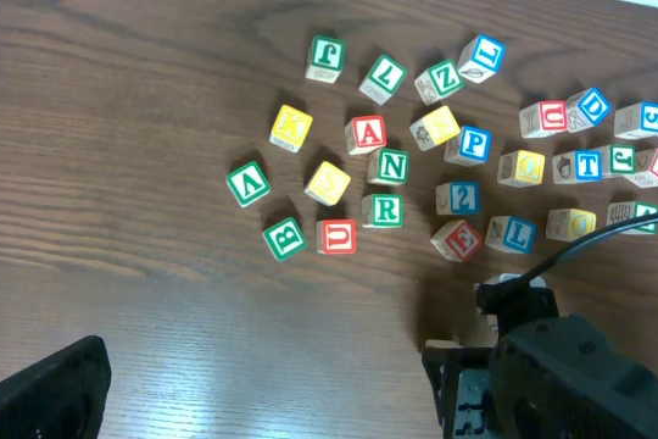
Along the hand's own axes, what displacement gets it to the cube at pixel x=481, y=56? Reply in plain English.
Measured from the fingertips in gripper coordinates, the cube at pixel x=481, y=56 lies 18.2 cm right, 4.6 cm up and 34.9 cm forward.
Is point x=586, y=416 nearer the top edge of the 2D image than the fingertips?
No.
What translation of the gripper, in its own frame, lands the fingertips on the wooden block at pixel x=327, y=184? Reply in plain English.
Go 2.8 cm right, 5.8 cm down and 26.8 cm forward.
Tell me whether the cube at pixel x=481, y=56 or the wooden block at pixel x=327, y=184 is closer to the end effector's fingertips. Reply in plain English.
Should be the wooden block.
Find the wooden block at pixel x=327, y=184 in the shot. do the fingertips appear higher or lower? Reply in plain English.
The fingertips are lower in the shot.
